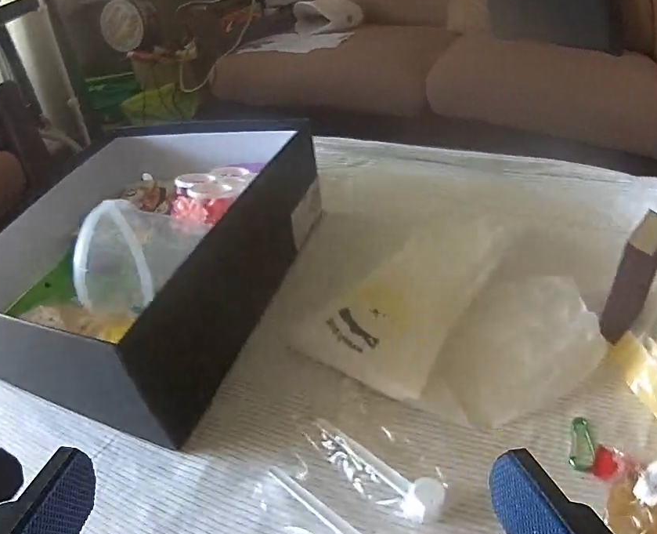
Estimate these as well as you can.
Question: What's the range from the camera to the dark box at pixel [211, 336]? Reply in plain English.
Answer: The depth of the dark box at pixel [211, 336] is 34.8 cm.

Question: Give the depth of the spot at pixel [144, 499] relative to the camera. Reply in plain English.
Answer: The spot at pixel [144, 499] is at a depth of 29.0 cm.

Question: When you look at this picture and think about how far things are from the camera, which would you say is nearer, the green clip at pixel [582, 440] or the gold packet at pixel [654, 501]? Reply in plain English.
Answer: Looking at the green clip at pixel [582, 440] and the gold packet at pixel [654, 501], the camera sits closer to the gold packet.

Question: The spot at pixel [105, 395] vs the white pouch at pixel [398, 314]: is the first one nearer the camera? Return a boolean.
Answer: true

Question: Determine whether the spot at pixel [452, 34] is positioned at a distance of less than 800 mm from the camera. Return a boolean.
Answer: false

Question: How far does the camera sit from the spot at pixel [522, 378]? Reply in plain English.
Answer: The spot at pixel [522, 378] sits 32.3 cm from the camera.

